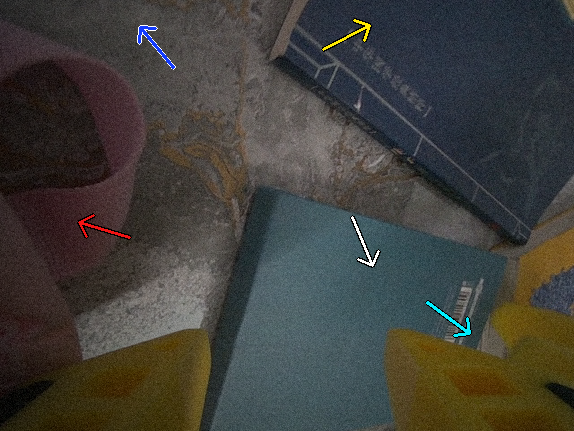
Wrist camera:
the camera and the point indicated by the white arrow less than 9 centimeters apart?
no
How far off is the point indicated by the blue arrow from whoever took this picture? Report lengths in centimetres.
9 centimeters
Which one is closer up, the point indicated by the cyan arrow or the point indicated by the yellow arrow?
the point indicated by the yellow arrow
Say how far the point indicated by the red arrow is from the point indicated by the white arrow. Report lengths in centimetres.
10 centimeters
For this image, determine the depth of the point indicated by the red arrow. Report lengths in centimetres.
8 centimeters
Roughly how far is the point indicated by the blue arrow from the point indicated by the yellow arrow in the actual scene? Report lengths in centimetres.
7 centimeters
